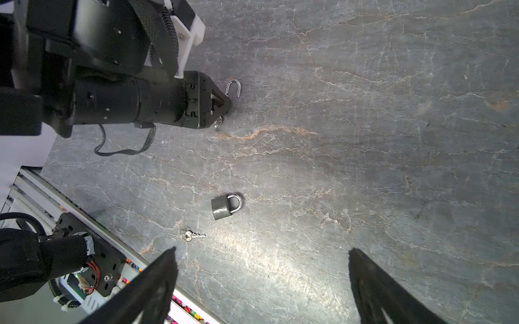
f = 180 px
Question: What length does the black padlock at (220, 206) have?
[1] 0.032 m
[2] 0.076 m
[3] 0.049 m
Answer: 3

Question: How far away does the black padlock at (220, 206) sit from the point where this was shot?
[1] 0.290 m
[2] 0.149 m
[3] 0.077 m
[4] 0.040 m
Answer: 1

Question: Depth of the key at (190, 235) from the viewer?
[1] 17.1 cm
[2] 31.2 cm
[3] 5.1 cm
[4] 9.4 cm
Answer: 2

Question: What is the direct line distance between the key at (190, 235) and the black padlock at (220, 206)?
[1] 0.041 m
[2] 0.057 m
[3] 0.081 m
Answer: 3

